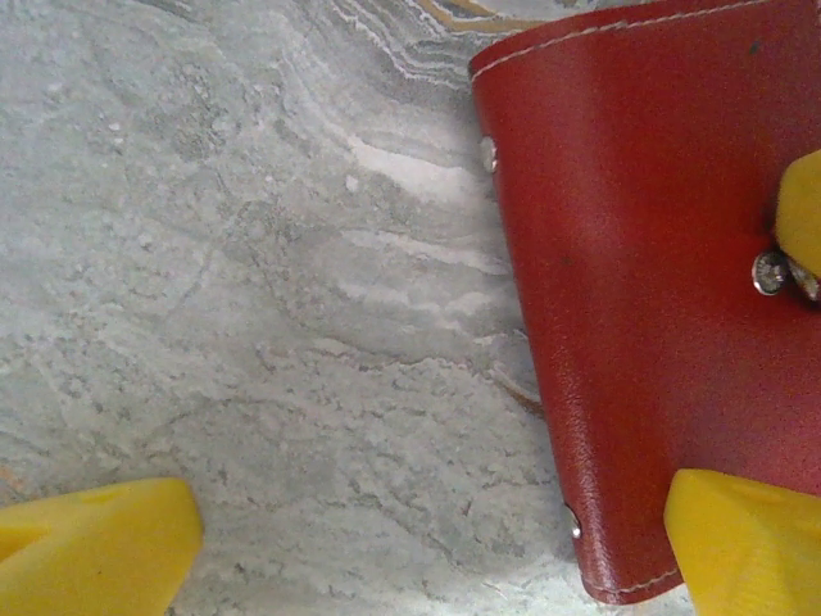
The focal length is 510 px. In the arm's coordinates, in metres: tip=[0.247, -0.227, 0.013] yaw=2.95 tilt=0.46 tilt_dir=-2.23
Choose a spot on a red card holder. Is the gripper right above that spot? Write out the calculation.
Red card holder: at (648, 125)
Spot straight below the gripper: (416, 484)
Offset right in the image: about 0.035 m
Offset up in the image: about 0.065 m
Image right, in the arm's axes = (cos(yaw), sin(yaw)) = (cos(2.95), sin(2.95)) = (-0.982, 0.190)
Image up, in the arm's axes = (-sin(yaw), cos(yaw)) = (-0.190, -0.982)
Move = offset right * image right + offset up * image up = 0.035 * (-0.982, 0.190) + 0.065 * (-0.190, -0.982) = (-0.047, -0.057) m
New position = tip + move = (0.247, -0.227) + (-0.047, -0.057) = (0.200, -0.284) m
Distance to move = sqrt((-0.047)^2 + (-0.057)^2) = 0.074 m
Lined up (within 0.02 m)? 0.074 >= 0.02, so no
